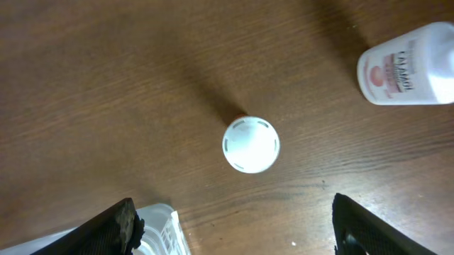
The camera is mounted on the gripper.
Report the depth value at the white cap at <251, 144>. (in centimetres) 13.8cm.
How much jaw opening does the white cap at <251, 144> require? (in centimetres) 3.5cm.
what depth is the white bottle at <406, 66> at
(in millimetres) 188mm.
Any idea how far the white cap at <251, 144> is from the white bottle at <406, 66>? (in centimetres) 15.5cm.
